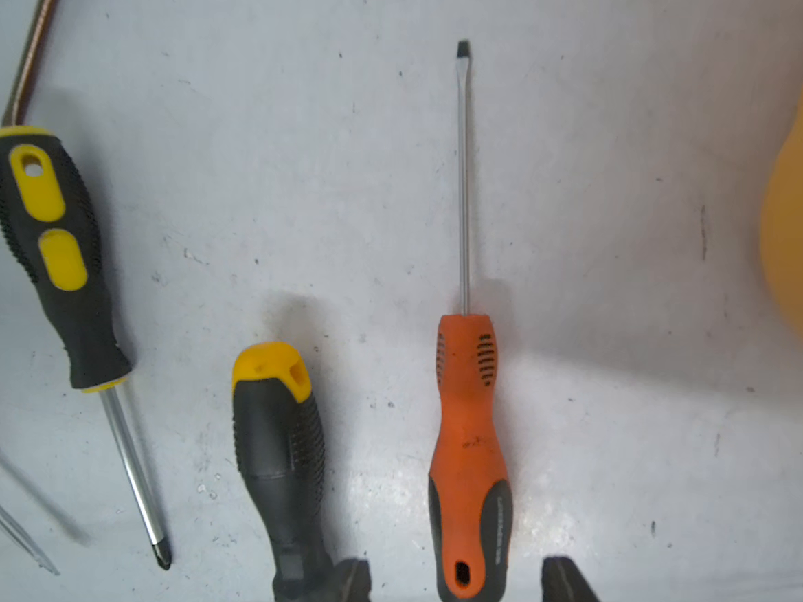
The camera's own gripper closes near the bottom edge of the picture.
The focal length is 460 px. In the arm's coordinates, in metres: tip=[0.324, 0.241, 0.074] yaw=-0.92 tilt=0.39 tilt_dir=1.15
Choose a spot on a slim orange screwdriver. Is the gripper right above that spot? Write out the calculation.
Slim orange screwdriver: at (470, 502)
Where the gripper would land: (484, 496)
Gap right in the picture: about -0.004 m
Gap up in the picture: about -0.002 m
Picture right, in the arm's axes = (cos(yaw), sin(yaw)) = (cos(-0.92), sin(-0.92)) = (0.606, -0.796)
Picture up, in the arm's axes = (-sin(yaw), cos(yaw)) = (0.796, 0.606)
Move = gap right * picture right + gap up * picture up = -0.004 * (0.606, -0.796) + (-0.002) * (0.796, 0.606) = (-0.004, 0.002) m
Target = tip + move = (0.324, 0.241) + (-0.004, 0.002) = (0.320, 0.243) m
Distance to move = sqrt((-0.004)^2 + 0.002^2) = 0.004 m
Lined up (within 0.02 m)? 0.004 < 0.02, so yes
